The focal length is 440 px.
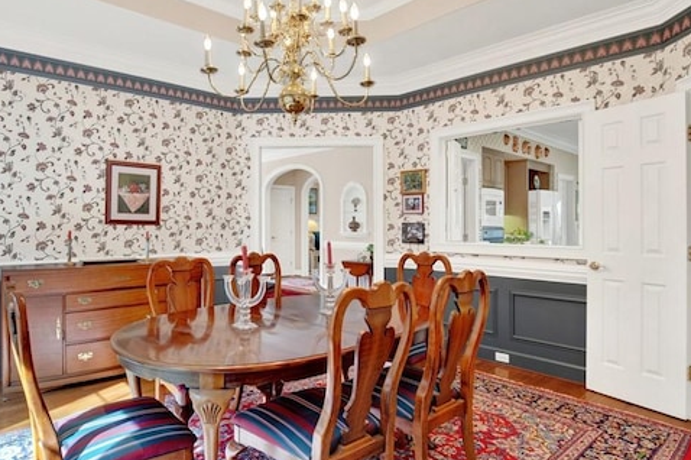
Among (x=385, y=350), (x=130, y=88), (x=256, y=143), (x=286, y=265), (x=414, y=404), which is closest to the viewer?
(x=385, y=350)

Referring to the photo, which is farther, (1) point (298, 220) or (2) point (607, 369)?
(1) point (298, 220)

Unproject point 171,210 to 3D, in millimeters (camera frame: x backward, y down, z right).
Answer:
(-4182, -192, -1716)

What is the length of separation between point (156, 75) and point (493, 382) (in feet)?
13.0

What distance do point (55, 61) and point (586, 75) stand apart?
4.22 meters

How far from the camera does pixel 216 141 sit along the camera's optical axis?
4.51 metres

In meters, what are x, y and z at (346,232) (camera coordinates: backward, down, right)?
(-7.79, 0.03, -0.01)

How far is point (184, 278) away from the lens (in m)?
2.63

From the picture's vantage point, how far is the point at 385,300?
153 centimetres

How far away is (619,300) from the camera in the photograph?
3.31m

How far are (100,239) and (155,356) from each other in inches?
103

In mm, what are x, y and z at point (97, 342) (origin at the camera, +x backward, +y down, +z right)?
(-3224, 857, -1900)

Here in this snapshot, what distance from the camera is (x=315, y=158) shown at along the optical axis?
8273mm

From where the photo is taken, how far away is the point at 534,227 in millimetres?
7252

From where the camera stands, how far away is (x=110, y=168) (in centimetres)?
373

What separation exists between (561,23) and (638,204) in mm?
1464

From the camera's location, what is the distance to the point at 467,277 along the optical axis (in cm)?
193

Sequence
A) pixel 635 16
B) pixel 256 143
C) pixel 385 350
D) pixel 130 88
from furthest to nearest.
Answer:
pixel 256 143, pixel 130 88, pixel 635 16, pixel 385 350

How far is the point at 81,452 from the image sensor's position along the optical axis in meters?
1.43

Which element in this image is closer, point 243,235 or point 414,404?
point 414,404

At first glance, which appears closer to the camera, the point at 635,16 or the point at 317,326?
the point at 317,326

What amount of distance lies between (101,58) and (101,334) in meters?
2.34

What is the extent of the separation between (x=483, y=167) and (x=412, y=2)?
131 inches
